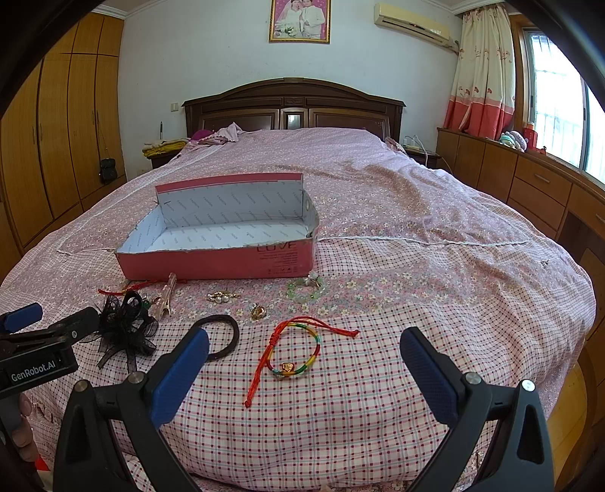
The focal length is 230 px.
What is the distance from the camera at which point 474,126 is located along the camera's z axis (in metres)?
1.41

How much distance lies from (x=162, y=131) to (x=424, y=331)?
259.1 centimetres

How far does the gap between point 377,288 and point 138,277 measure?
1.017 feet

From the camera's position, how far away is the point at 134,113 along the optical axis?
1561mm

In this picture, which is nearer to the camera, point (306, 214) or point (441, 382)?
point (441, 382)

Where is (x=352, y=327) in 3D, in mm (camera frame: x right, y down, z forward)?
(45, 58, 200)

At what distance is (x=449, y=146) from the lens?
1.71 meters

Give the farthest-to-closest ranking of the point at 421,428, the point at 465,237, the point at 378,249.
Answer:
1. the point at 465,237
2. the point at 378,249
3. the point at 421,428

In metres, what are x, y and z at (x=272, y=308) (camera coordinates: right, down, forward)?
(-0.031, 0.047, 0.235)

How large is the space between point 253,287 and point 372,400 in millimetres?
178

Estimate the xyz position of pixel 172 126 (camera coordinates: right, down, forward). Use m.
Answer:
(-1.288, -1.347, 1.738)

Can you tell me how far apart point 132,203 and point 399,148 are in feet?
5.96

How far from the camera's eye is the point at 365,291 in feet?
0.79

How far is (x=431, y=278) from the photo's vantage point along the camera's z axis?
245mm

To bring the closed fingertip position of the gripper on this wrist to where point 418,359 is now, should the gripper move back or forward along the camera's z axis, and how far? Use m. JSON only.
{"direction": "back", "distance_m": 0.046}

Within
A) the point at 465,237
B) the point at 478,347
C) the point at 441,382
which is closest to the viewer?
the point at 441,382

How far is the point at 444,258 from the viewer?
0.31m

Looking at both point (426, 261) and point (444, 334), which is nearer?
point (444, 334)

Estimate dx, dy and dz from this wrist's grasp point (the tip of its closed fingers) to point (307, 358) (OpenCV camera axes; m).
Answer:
(0.002, 0.040, 0.047)

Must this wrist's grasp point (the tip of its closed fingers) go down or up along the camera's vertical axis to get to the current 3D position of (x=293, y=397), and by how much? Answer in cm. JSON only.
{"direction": "down", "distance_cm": 6.4}

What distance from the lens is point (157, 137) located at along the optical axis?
1778 millimetres

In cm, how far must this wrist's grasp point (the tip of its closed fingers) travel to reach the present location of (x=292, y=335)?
7.2

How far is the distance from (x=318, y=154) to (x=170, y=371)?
1.08 metres

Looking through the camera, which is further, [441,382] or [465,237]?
[465,237]

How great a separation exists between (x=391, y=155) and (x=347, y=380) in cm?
134.1

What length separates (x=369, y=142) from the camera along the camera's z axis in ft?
4.87

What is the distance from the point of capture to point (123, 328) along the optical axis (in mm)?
166
